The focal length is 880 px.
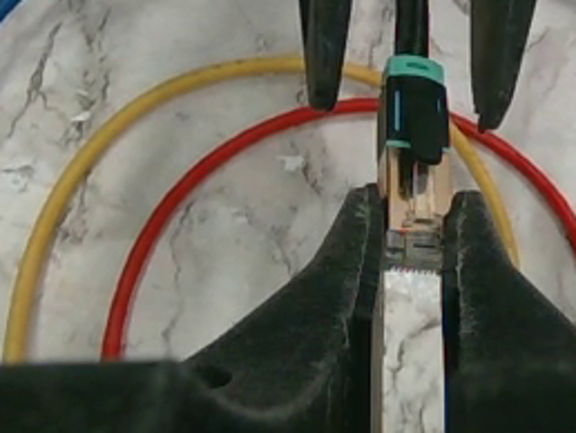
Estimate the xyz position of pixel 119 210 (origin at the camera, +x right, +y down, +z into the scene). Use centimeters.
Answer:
(-5.7, -0.3, 32.5)

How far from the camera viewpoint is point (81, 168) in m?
0.325

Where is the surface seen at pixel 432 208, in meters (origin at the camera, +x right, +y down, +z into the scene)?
(0.023, -0.001, 0.142)

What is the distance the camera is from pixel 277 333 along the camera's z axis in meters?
0.091

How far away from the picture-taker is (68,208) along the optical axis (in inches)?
12.77

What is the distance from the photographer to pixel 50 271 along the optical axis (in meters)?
0.318

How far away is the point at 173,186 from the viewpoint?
32.4cm

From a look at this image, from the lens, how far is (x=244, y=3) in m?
0.352

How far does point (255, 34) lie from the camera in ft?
1.143

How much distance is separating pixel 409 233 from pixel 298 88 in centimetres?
21.0

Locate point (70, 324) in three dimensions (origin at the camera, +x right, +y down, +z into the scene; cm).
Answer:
(-6.9, 3.4, 31.3)

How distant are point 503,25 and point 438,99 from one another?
2.1cm

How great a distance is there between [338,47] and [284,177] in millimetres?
170

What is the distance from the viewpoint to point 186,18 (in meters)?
0.349

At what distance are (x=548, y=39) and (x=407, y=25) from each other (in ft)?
0.663

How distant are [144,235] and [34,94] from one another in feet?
0.225

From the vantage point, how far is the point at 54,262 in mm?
319
